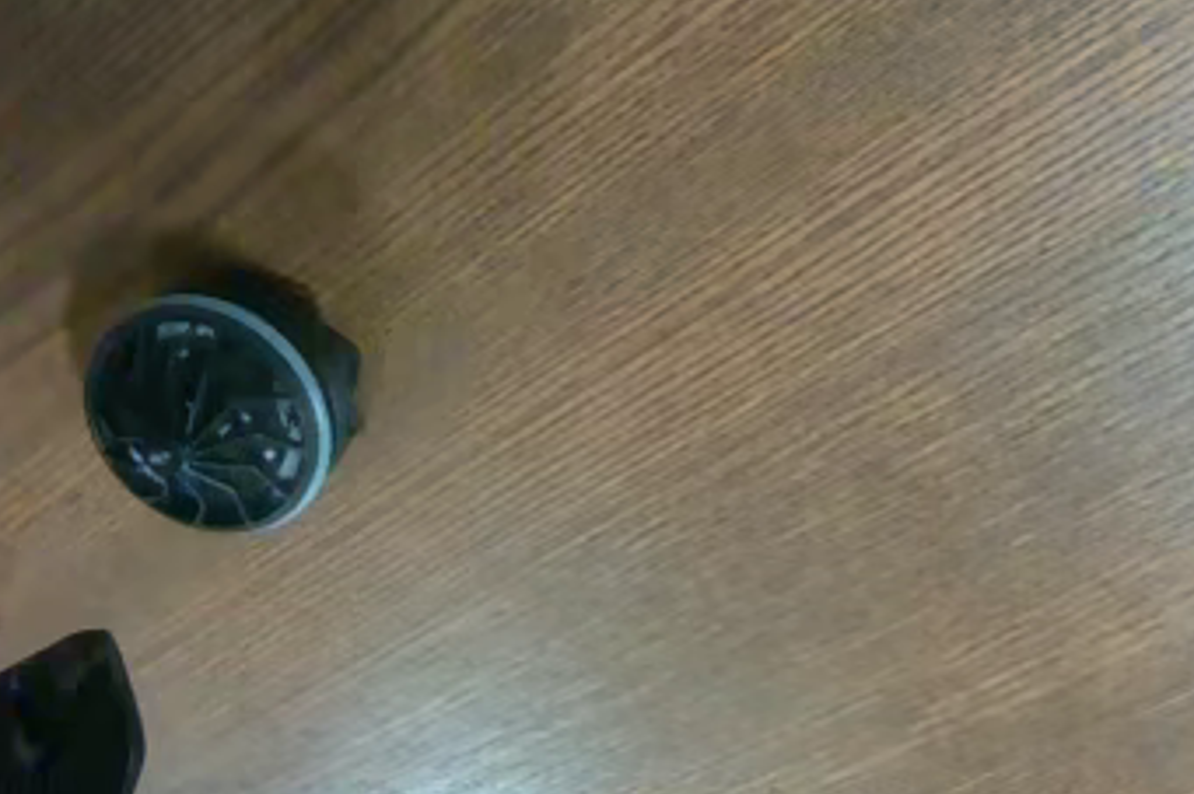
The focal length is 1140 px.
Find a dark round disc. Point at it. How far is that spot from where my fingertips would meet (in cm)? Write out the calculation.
Where the fingertips would meet: at (680, 696), depth ≈ 9.5 cm
Dark round disc: at (208, 403), depth ≈ 22.4 cm
Ahead = object depth - fingertip depth = 22.4 - 9.5 = 12.9 cm
Right of the fingertips ≈ -9.4 cm
Down from the fingertips ≈ -1.0 cm
Total distance = sqrt(ahead^2 + right^2 + down^2) = sqrt(12.9^2 + (-9.4)^2 + (-1.0)^2) = 16.0 cm
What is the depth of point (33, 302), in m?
0.251
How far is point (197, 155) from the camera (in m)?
0.234
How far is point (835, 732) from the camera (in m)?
0.254
